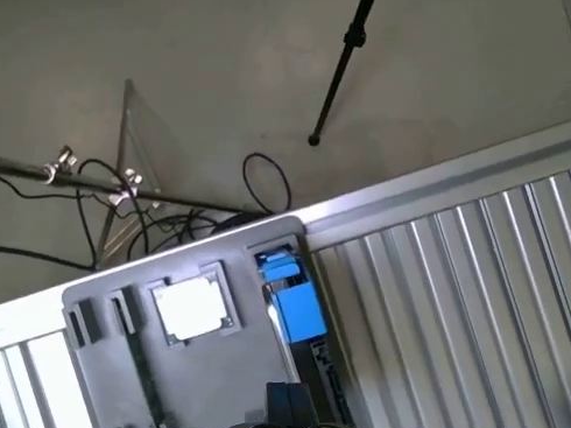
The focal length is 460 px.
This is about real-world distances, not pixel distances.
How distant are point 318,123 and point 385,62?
11.69 inches

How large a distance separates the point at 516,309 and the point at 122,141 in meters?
0.825

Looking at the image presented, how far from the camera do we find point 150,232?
3.809 feet

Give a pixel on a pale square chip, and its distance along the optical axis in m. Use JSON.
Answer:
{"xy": [189, 308], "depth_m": 0.357}

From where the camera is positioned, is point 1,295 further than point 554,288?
Yes

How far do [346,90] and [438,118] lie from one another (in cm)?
25.7

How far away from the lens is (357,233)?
1.259ft

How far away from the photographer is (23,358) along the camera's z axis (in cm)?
37.0

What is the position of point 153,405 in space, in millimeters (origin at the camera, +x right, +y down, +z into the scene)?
(-105, 153, 354)

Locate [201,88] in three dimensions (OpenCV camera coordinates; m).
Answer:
(-0.230, -0.341, 1.237)

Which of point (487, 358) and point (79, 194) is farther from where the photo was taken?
point (79, 194)

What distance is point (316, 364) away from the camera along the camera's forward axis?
22.6cm

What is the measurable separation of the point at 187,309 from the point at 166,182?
906mm

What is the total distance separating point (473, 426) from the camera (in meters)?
0.383

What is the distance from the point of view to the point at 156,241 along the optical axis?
1.161 m

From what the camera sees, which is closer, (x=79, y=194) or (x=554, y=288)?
(x=554, y=288)

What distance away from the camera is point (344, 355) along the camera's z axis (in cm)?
38.0

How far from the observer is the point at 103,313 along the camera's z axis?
0.364 metres
